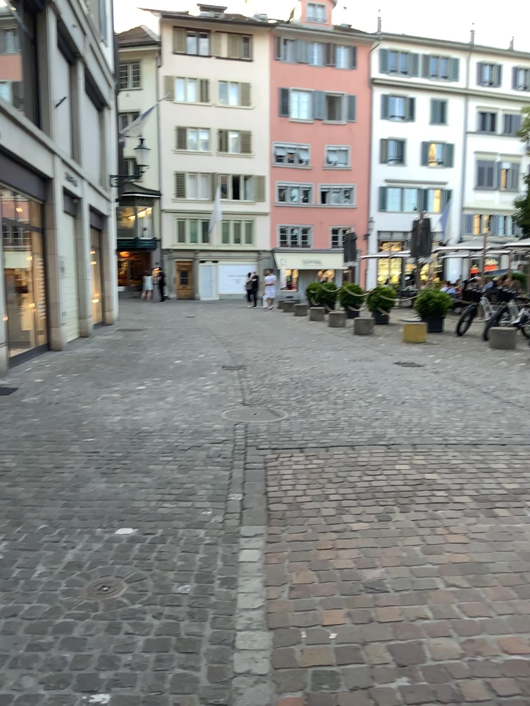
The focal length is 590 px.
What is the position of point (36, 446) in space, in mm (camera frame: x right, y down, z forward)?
(-1784, 795, 4582)

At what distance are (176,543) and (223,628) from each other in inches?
31.0

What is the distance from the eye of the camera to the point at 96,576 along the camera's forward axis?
2.62m

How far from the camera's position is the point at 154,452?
4.56 meters

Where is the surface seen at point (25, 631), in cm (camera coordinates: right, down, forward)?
(-90, 108, 221)

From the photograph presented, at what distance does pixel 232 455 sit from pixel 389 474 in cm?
124

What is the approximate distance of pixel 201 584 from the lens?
2582mm

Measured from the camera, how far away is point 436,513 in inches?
129

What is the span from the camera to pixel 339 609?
2.36 m

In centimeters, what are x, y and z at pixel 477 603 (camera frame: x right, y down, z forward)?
(86, 104, 235)

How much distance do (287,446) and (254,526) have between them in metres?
1.57

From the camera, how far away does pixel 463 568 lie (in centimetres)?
263

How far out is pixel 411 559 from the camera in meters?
2.73

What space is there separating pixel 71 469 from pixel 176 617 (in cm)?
204

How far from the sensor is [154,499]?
3582 mm

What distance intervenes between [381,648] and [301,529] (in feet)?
3.49

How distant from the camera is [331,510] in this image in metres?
3.39
